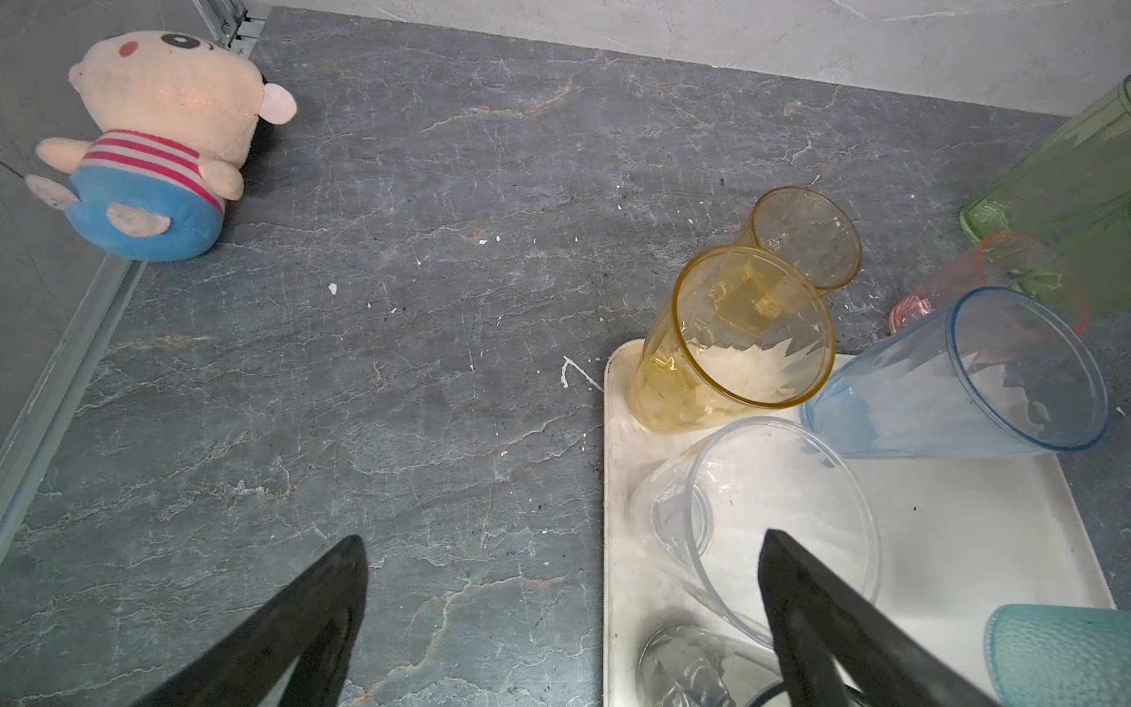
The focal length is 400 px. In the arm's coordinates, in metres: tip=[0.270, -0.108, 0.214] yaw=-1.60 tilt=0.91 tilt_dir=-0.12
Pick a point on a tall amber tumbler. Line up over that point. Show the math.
Tall amber tumbler: at (771, 344)
Going straight down, the gripper lands at: (528, 544)
Error right in the image: about 0.133 m
Error up in the image: about 0.098 m
Image right, in the arm's axes = (cos(yaw), sin(yaw)) = (cos(-1.60), sin(-1.60)) = (-0.029, -1.000)
Image up, in the arm's axes = (-sin(yaw), cos(yaw)) = (1.000, -0.029)
Move = error right * image right + error up * image up = 0.133 * (-0.029, -1.000) + 0.098 * (1.000, -0.029) = (0.094, -0.136) m
New position = tip + move = (0.270, -0.108) + (0.094, -0.136) = (0.364, -0.244) m
Length of the move = sqrt(0.094^2 + (-0.136)^2) = 0.165 m
Lined up already (within 0.02 m)? 0.165 >= 0.02, so no
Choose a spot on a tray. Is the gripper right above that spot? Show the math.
Tray: at (984, 538)
Going straight down, the gripper lands at: (528, 544)
Error right in the image: about 0.353 m
Error up in the image: about 0.000 m
Image right, in the arm's axes = (cos(yaw), sin(yaw)) = (cos(-1.60), sin(-1.60)) = (-0.029, -1.000)
Image up, in the arm's axes = (-sin(yaw), cos(yaw)) = (1.000, -0.029)
Move = error right * image right + error up * image up = 0.353 * (-0.029, -1.000) + 0.000 * (1.000, -0.029) = (-0.010, -0.353) m
New position = tip + move = (0.270, -0.108) + (-0.010, -0.353) = (0.260, -0.461) m
Length of the move = sqrt((-0.010)^2 + (-0.353)^2) = 0.353 m
Lined up (within 0.02 m)? 0.353 >= 0.02, so no
